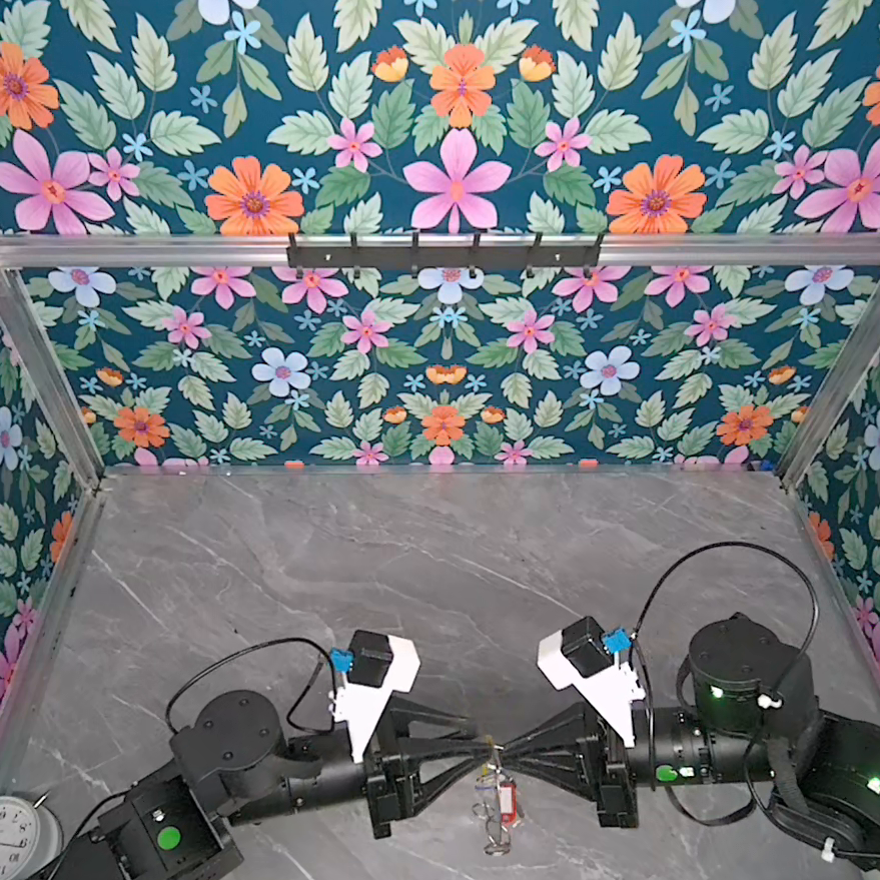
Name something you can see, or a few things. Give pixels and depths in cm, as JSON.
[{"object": "black hook rail", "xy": [478, 255], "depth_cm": 93.3}]
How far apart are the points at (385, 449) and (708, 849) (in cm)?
74.9
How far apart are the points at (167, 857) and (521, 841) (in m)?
0.484
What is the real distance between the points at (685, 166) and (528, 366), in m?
0.337
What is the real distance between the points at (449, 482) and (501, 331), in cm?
26.5
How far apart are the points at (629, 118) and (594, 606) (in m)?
0.621
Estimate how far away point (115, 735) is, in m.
0.945
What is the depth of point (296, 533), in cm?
115.4
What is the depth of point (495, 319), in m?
1.058
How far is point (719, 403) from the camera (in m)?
1.171
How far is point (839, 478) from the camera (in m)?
1.151
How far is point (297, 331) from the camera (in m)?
1.065
